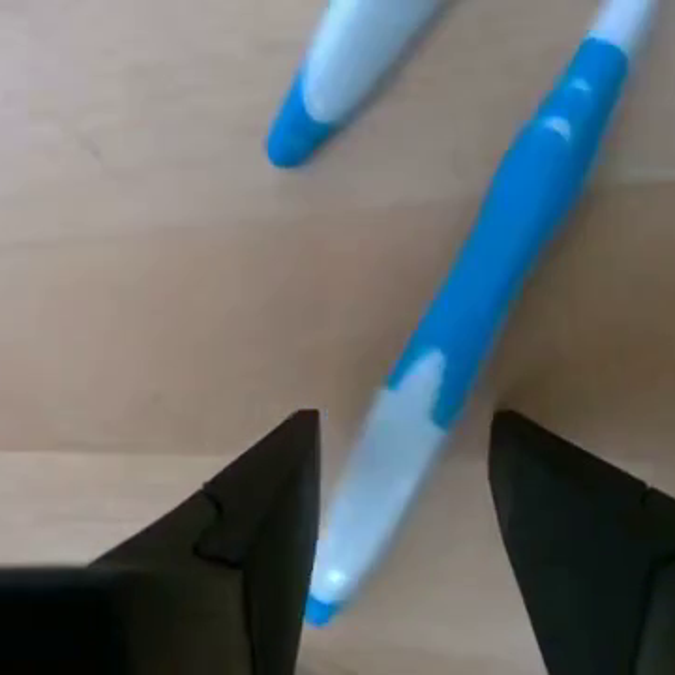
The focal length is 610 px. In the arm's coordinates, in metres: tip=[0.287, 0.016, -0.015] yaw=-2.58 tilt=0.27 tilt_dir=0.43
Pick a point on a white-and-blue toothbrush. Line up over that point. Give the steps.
White-and-blue toothbrush: at (548, 162)
Where the gripper would land: (413, 434)
Offset right in the picture ≈ 0.019 m
Offset up in the picture ≈ 0.047 m
Picture right, in the arm's axes = (cos(yaw), sin(yaw)) = (cos(-2.58), sin(-2.58)) = (-0.846, -0.533)
Picture up, in the arm's axes = (-sin(yaw), cos(yaw)) = (0.533, -0.846)
Move = offset right × picture right + offset up × picture up = 0.019 × (-0.846, -0.533) + 0.047 × (0.533, -0.846) = (0.009, -0.050) m
Goal = tip + move = (0.287, 0.016) + (0.009, -0.050) = (0.296, -0.034) m
Distance to move = √(0.009² + (-0.050)²) = 0.051 m
Lined up before moving (within 0.02 m)? 0.051 ≥ 0.02, so no
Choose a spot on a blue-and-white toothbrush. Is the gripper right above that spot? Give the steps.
Blue-and-white toothbrush: at (368, 29)
Where the gripper would land: (413, 434)
Offset right in the picture ≈ -0.008 m
Offset up in the picture ≈ 0.066 m
Picture right, in the arm's axes = (cos(yaw), sin(yaw)) = (cos(-2.58), sin(-2.58)) = (-0.846, -0.533)
Picture up, in the arm's axes = (-sin(yaw), cos(yaw)) = (0.533, -0.846)
Move = offset right × picture right + offset up × picture up = -0.008 × (-0.846, -0.533) + 0.066 × (0.533, -0.846) = (0.042, -0.052) m
Goal = tip + move = (0.287, 0.016) + (0.042, -0.052) = (0.329, -0.036) m
Distance to move = √(0.042² + (-0.052)²) = 0.067 m
Lined up (within 0.02 m)? 0.067 ≥ 0.02, so no
